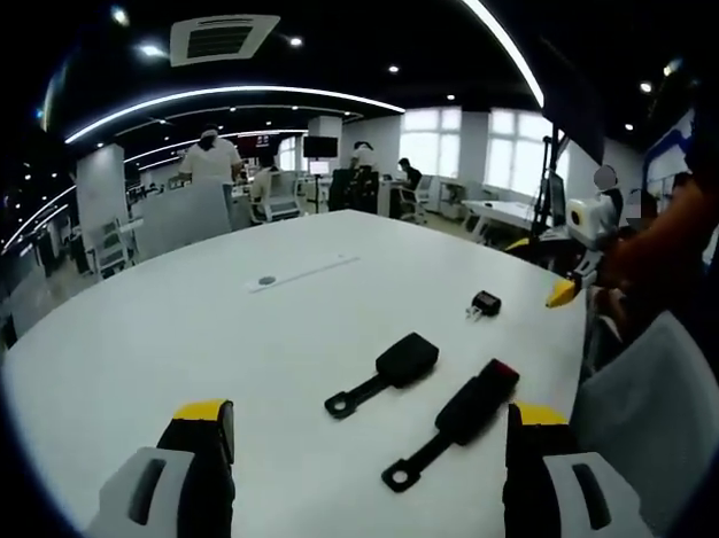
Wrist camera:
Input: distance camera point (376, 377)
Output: 278 millimetres.
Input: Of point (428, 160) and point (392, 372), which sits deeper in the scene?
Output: Point (428, 160).
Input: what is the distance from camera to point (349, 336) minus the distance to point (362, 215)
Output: -803 millimetres.
